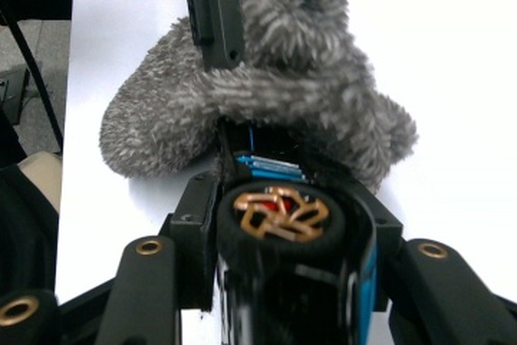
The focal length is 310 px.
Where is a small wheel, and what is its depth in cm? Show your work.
Location: (280, 217)
Edge pixels: (218, 223), (342, 217)
Size in the image = sqrt((342 - 218)^2 + (223 - 217)^2) = 124 px
Real size ≈ 2.9 cm
Depth = focal length * real size / size in the image = 310 * 2.9 / 124 = 7.2 cm
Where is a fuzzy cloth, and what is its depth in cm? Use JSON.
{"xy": [299, 86], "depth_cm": 9.9}
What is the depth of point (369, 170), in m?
0.10
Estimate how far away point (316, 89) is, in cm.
10.1
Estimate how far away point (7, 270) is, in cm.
22.3
